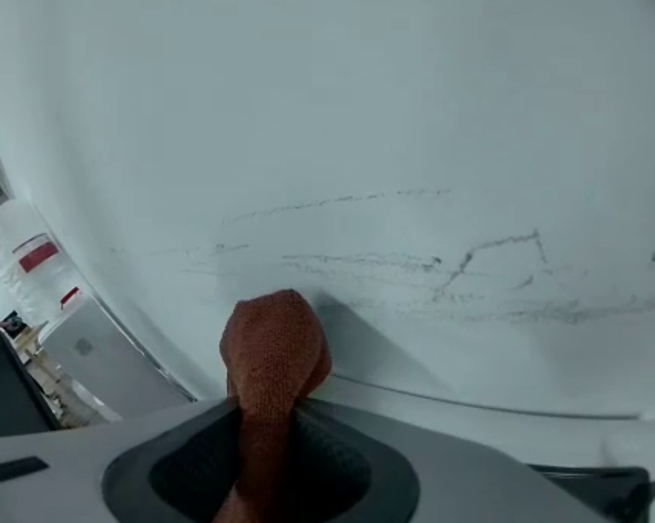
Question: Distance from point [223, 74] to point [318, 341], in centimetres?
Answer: approximately 12.1cm

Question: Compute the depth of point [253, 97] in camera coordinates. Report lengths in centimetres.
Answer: approximately 7.2cm

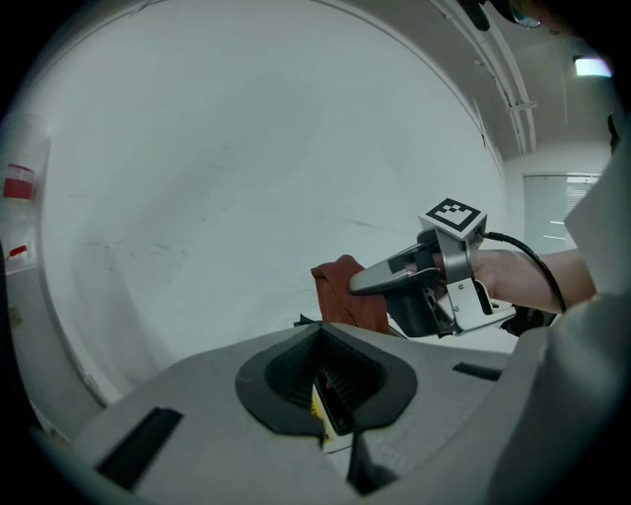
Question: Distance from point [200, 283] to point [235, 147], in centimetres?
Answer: approximately 27.7cm

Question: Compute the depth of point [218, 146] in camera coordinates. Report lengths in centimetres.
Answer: approximately 22.3cm

